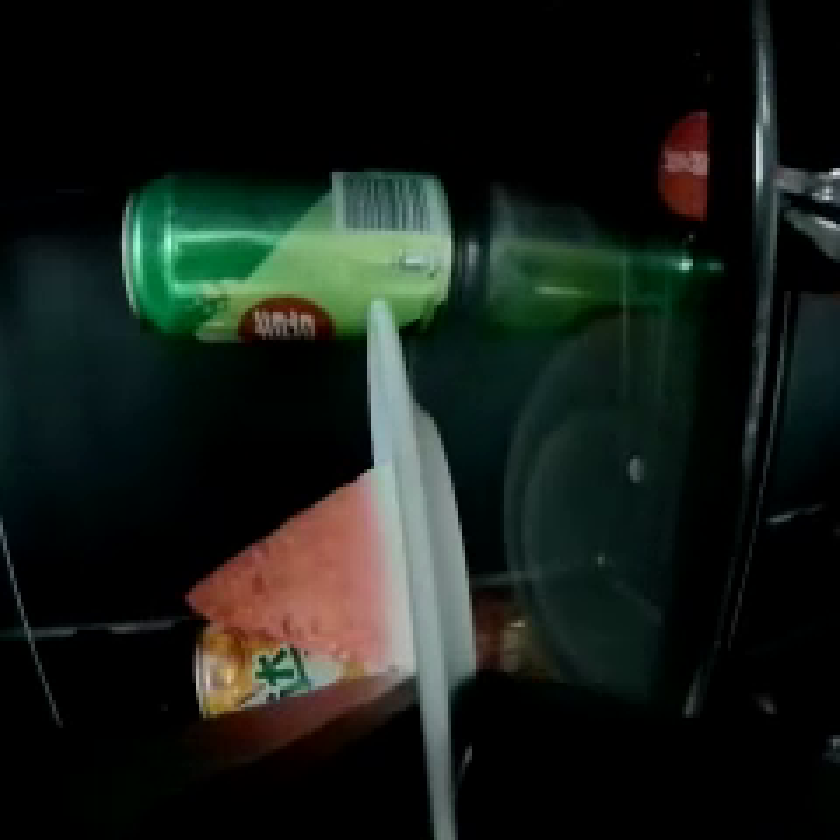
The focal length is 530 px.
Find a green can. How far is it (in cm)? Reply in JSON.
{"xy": [232, 260], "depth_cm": 15.9}
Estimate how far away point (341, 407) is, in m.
0.325
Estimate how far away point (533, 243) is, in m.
0.190
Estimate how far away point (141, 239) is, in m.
0.150
